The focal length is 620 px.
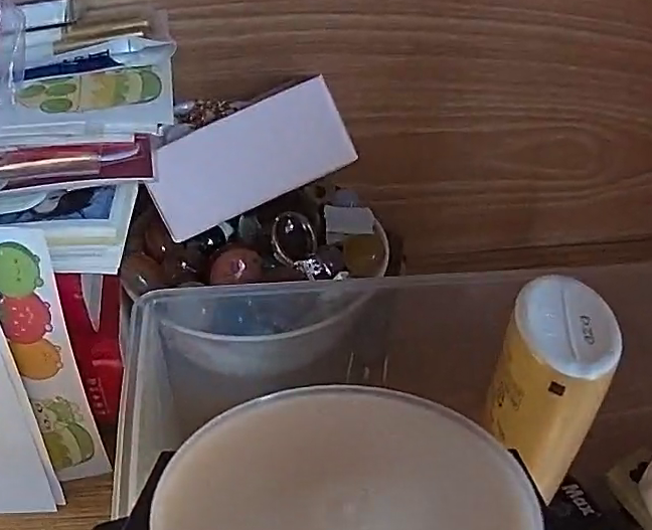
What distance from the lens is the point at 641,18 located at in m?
0.27

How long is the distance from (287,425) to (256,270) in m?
0.13

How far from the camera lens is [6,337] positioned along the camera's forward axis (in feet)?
0.52

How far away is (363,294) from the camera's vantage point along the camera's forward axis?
7.57 inches

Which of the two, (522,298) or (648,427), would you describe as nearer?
(522,298)

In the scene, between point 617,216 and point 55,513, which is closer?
point 55,513

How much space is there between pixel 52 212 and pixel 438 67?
0.583ft

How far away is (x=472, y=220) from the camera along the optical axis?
1.034ft

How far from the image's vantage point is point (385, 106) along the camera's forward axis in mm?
269

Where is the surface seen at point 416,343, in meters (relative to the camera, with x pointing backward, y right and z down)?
(-0.213, 0.031, 0.027)

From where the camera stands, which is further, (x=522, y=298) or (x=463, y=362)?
(x=463, y=362)

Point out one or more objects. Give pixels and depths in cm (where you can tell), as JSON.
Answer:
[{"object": "white box", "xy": [252, 152], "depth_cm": 19.6}, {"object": "clear plastic bin", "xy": [443, 303]}]

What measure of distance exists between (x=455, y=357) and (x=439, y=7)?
14.6cm

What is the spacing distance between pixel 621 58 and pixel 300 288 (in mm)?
214

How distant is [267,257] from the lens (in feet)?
0.69

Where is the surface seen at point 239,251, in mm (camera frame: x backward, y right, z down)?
(-207, -29, -5)

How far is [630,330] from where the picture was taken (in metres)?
0.22

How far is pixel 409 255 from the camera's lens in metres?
0.32
